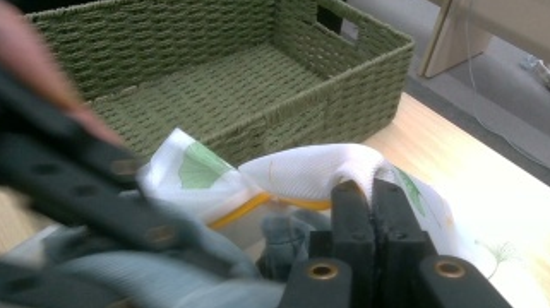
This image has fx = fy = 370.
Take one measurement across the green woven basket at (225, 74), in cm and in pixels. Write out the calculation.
Physical size ≈ 39.8 cm
Edges: (86, 98), (405, 36)
Size in the image = √((405 − 86)² + (98 − 36)²) = 325 px
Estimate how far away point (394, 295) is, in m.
0.080
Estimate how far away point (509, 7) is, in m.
1.463
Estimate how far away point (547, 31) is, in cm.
141.0
